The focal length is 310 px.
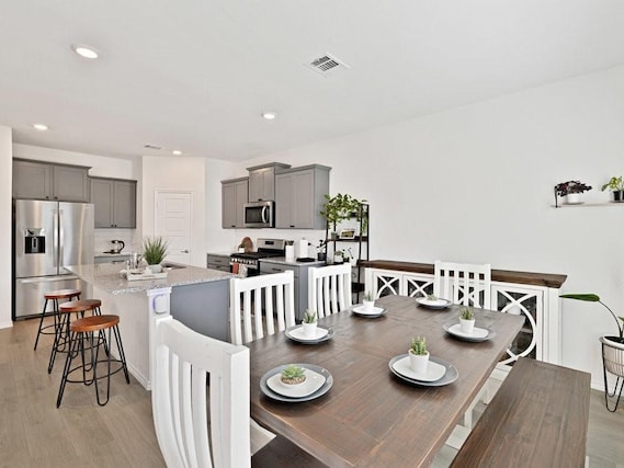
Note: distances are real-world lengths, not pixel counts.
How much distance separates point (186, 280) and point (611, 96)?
393 cm

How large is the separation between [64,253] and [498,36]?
6129 mm

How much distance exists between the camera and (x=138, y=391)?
2.73 m

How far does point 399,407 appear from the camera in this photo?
1019 millimetres

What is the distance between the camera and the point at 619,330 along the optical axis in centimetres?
246

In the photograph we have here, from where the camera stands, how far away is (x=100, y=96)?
10.9ft

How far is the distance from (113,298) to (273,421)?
120 inches

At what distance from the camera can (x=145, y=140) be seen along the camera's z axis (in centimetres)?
495

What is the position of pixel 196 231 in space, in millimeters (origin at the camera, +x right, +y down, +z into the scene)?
(-2195, -42, 6139)

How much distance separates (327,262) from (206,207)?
2.90m

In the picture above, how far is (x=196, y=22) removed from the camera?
6.93ft

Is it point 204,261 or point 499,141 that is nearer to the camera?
point 499,141

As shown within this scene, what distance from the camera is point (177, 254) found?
6062mm

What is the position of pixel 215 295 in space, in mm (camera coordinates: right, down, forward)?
(-934, 600, 3112)

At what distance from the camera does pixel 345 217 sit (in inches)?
164

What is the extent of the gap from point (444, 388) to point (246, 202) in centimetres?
510

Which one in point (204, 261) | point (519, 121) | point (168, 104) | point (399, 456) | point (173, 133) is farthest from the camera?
point (204, 261)

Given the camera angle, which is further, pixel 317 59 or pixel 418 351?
pixel 317 59

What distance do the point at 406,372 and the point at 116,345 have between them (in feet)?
10.5

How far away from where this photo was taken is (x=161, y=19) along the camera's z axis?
6.84 ft

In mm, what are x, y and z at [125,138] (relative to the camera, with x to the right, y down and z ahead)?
(-2780, -1430, 4843)

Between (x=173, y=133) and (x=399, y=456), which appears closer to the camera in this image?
(x=399, y=456)

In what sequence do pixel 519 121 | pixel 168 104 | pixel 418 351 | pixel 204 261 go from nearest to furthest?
1. pixel 418 351
2. pixel 519 121
3. pixel 168 104
4. pixel 204 261
